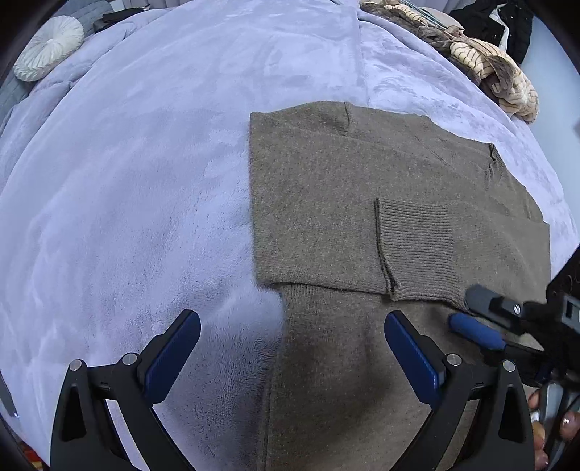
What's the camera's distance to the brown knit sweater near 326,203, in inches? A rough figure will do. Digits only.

6

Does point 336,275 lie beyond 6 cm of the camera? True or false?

True

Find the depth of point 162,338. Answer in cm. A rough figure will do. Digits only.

8

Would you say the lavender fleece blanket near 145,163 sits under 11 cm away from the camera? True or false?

False

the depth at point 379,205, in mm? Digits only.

165

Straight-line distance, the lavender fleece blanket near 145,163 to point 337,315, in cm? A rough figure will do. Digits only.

20

